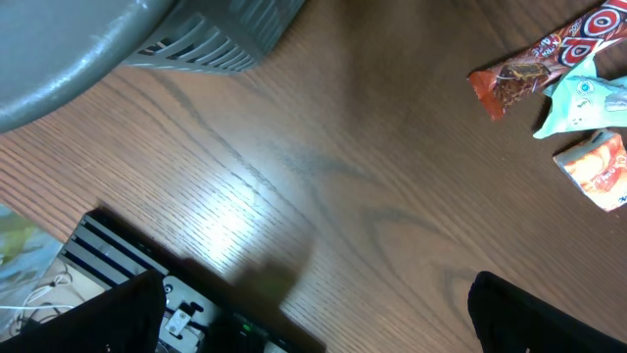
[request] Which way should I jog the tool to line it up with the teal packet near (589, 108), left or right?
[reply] Measured against the claw, the teal packet near (589, 108) lies right.
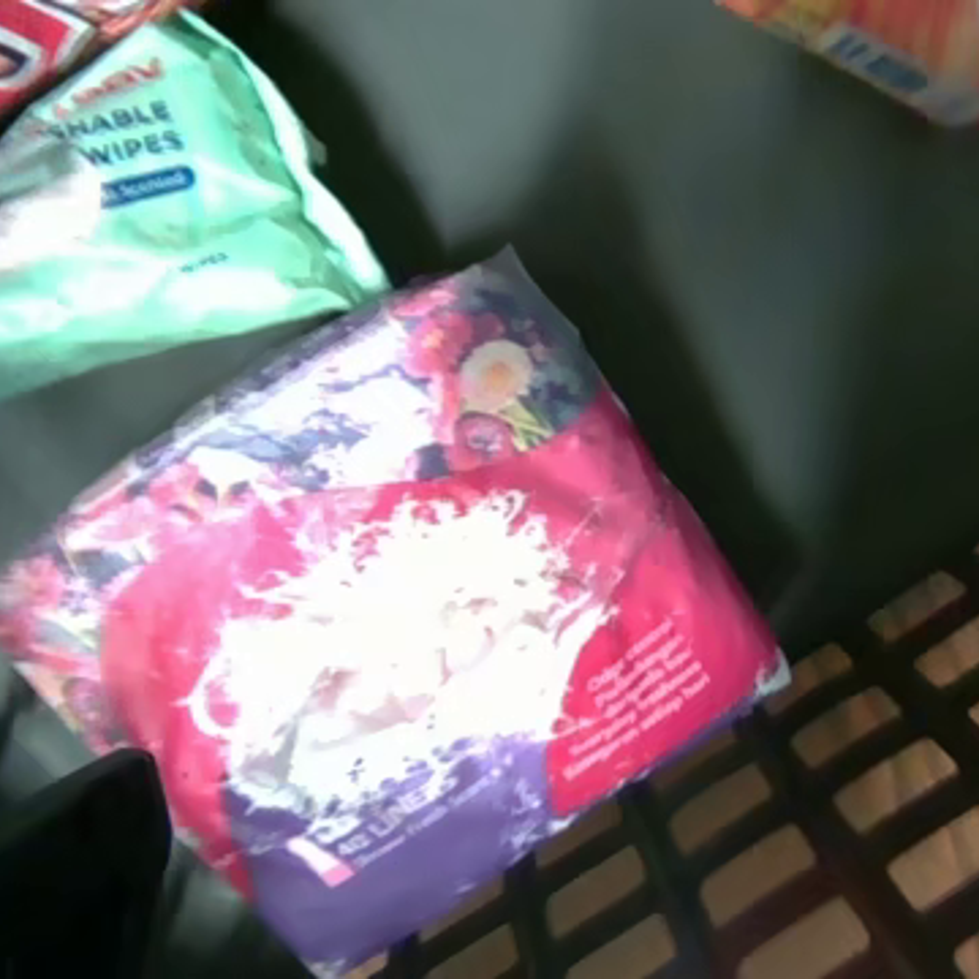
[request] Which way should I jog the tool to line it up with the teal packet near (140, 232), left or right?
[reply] Measured against the claw, the teal packet near (140, 232) lies left.
